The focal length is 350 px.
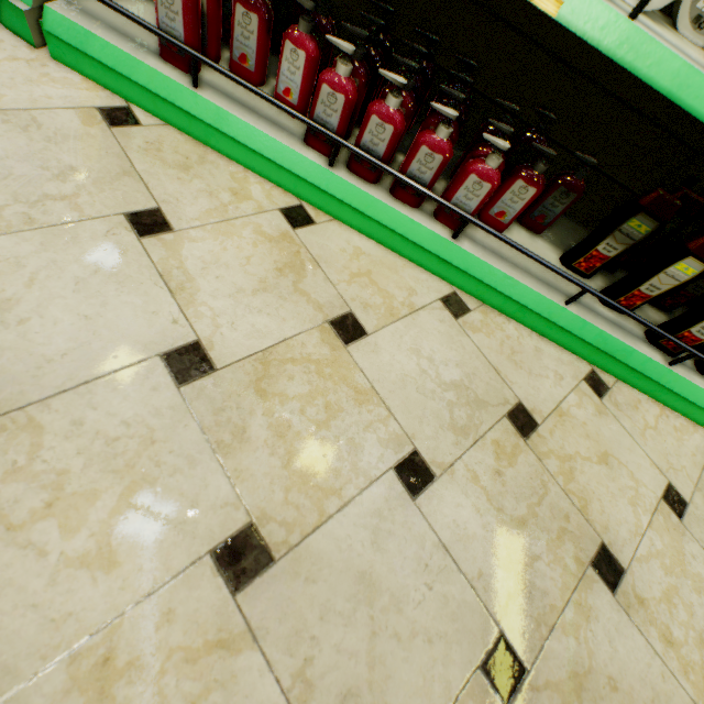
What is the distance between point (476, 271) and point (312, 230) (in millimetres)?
571

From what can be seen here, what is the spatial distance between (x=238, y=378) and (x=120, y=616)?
0.48 meters

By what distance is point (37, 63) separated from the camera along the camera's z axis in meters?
1.10

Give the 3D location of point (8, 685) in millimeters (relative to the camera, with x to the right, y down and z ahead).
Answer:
(-519, 504, 531)

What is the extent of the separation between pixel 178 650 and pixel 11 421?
53 cm

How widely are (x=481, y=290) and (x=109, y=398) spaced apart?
1.16 m

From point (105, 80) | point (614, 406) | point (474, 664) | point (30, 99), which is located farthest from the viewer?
point (614, 406)

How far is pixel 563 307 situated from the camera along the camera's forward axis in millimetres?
1216

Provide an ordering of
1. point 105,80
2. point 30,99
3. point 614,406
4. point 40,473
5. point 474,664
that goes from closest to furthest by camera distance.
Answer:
1. point 40,473
2. point 474,664
3. point 30,99
4. point 105,80
5. point 614,406

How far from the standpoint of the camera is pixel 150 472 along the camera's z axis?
0.72m

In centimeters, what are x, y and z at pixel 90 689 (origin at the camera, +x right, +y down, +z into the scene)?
(-41, 53, 56)

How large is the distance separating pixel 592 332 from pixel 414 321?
65cm

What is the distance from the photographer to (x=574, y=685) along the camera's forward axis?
0.81 metres

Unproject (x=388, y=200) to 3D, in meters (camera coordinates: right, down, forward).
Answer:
(0.12, -0.49, 1.15)

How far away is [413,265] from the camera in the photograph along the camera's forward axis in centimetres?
127

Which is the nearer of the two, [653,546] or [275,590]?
[275,590]

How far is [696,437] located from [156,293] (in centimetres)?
198

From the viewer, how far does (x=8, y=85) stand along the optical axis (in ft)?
3.35

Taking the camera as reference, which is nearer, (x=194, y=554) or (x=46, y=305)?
(x=194, y=554)

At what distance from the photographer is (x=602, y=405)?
1283 millimetres

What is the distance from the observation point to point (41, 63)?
1103 mm

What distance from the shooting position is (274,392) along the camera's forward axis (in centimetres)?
88

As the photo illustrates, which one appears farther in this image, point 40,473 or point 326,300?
point 326,300
